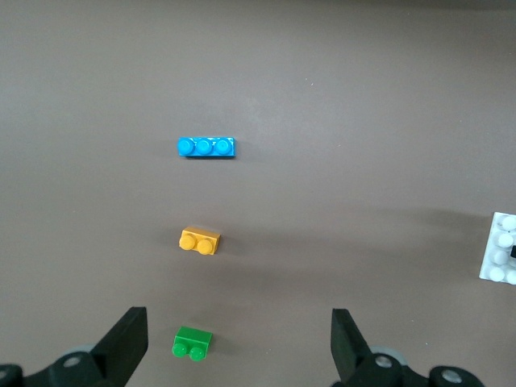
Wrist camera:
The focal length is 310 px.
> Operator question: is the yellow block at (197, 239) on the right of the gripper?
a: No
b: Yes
a
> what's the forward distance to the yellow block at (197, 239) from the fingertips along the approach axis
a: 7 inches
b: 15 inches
b
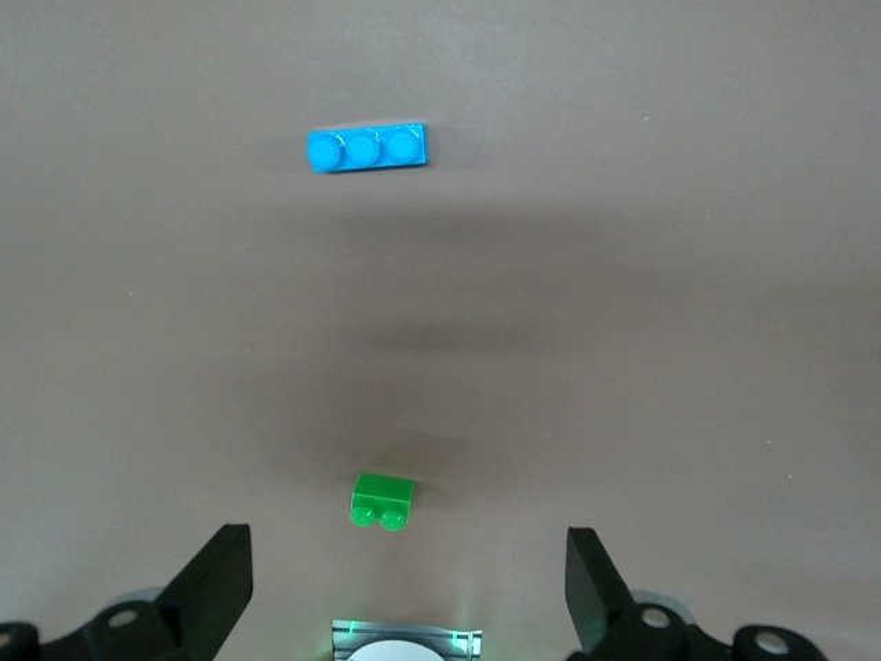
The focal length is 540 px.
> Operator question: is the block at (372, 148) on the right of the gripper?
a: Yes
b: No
b
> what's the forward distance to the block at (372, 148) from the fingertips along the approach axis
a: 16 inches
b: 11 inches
b
